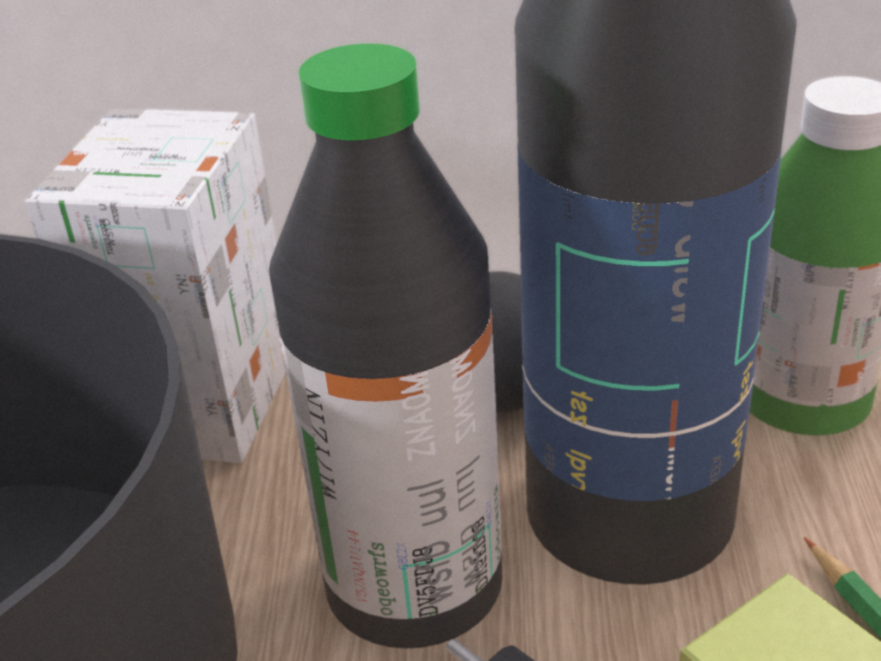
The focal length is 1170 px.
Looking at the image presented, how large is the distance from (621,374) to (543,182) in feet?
0.21

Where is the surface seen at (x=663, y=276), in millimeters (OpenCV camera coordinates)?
(62, -15, 325)

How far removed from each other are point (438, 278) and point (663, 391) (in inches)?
3.34

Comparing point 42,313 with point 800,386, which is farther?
point 800,386

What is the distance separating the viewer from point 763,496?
43.0cm

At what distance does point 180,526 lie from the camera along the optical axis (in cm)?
31.7

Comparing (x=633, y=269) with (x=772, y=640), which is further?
(x=772, y=640)

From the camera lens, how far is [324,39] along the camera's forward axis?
66.5 centimetres

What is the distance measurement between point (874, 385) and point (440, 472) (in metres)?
0.20

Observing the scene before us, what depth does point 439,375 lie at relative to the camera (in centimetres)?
32.2

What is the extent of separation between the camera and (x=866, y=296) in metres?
0.42

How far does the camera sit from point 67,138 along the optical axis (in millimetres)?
707

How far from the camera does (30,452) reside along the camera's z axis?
44.3 cm

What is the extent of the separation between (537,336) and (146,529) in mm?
134

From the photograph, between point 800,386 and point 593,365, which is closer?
point 593,365

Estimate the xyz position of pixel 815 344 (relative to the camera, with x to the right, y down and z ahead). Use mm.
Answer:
(138, 5, 429)

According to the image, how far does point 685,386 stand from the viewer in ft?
1.15

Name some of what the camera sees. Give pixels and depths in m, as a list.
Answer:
- bottle (824,268): 0.410 m
